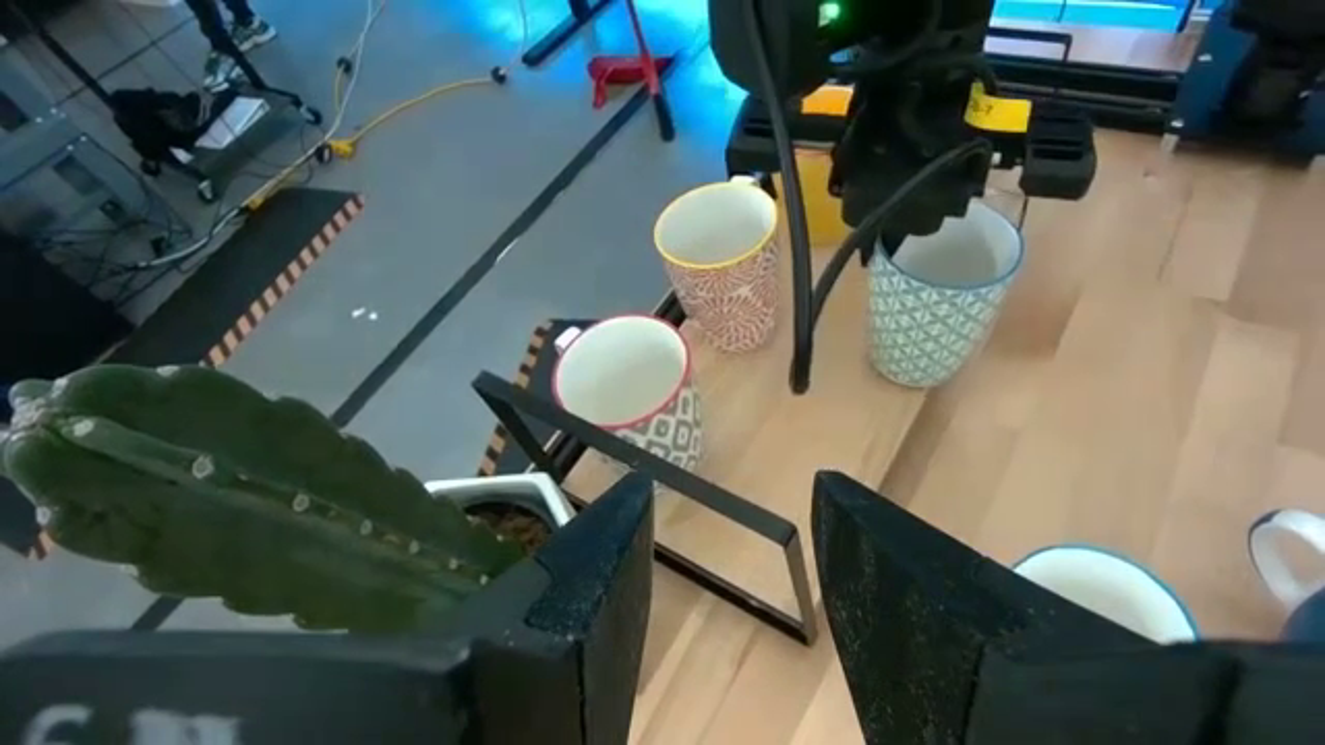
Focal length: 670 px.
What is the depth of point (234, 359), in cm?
219.7
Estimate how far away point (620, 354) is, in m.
0.431
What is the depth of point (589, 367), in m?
0.430
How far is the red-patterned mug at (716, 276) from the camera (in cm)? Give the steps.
True span ≈ 12.3 cm
Opposite edges: (716, 185), (716, 348)
Span in pixels = 348 − 185 = 163 px
Distance = focal length × true span ÷ span in pixels = 670 × 12.3 ÷ 163 = 50.6 cm
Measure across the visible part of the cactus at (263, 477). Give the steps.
True span ≈ 6.7 cm
Opposite edges: (221, 597), (292, 400)
Span in pixels = √((292 − 221)² + (597 − 400)²) = 209 px
